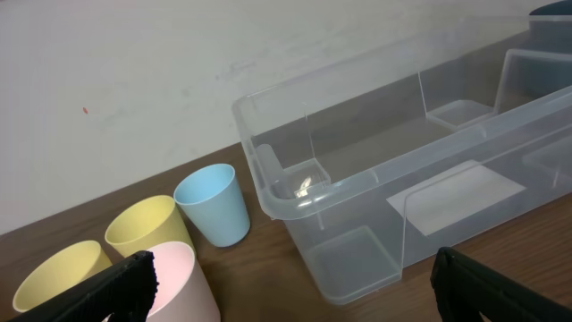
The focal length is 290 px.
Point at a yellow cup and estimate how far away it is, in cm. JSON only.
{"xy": [152, 216], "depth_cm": 34.8}
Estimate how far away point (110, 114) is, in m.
0.535
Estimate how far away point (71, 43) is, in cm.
47.7
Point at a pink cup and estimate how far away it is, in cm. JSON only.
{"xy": [185, 303], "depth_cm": 21.9}
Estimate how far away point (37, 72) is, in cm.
48.2
